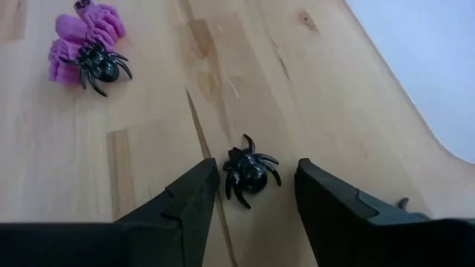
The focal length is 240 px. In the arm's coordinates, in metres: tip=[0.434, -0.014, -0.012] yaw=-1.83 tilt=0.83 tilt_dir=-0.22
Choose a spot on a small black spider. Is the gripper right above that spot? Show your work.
Small black spider: at (251, 172)
Where the gripper would land: (258, 174)
Offset right in the picture ≈ -0.003 m
Offset up in the picture ≈ 0.000 m
Picture right, in the arm's axes = (cos(yaw), sin(yaw)) = (cos(-1.83), sin(-1.83)) = (-0.256, -0.967)
Picture up, in the arm's axes = (-sin(yaw), cos(yaw)) = (0.967, -0.256)
Move = offset right × picture right + offset up × picture up = -0.003 × (-0.256, -0.967) + 0.000 × (0.967, -0.256) = (0.001, 0.003) m
New position = tip + move = (0.434, -0.014) + (0.001, 0.003) = (0.435, -0.011) m
Distance to move = √(0.001² + 0.003²) = 0.003 m
Lined up (within 0.02 m)? 0.003 < 0.02, so yes
